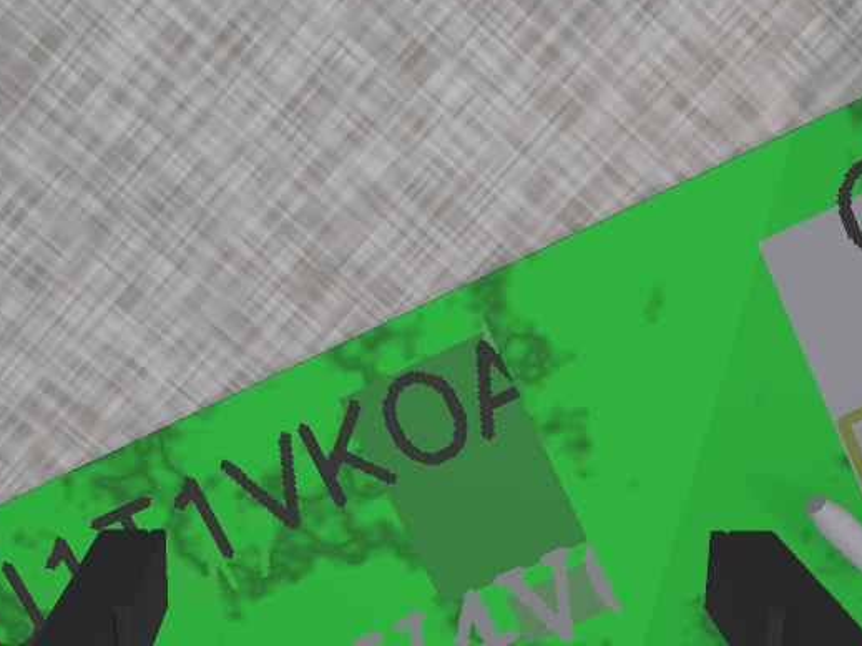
remaining fingertip advance to the plug	0.120 meters
point 708,231 left-right relation to gripper	right
the plug left or right of hand	right
